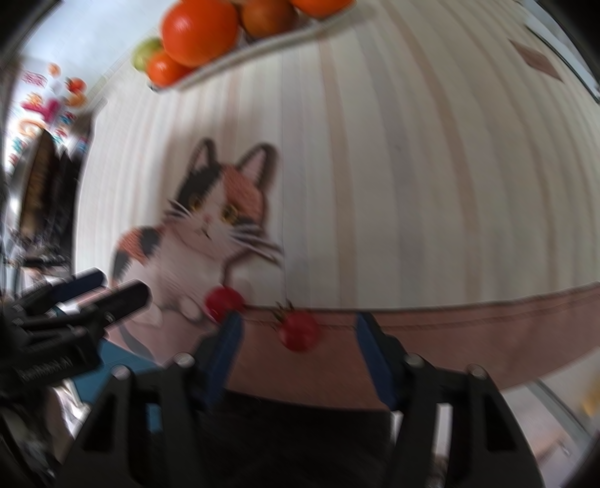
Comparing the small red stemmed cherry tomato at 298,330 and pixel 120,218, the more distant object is pixel 120,218.
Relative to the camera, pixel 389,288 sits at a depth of fourteen centimetres.
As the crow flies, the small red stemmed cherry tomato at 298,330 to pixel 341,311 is three centimetres.
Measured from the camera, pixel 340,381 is fifteen centimetres away.
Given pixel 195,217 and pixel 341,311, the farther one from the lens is pixel 195,217.
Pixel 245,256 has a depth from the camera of seventeen centimetres.
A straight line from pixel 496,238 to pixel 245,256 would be eighteen centimetres long.
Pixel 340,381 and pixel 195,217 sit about eighteen centimetres from each other.
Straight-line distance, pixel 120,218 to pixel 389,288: thirty-two centimetres.
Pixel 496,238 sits eleven centimetres from the camera.
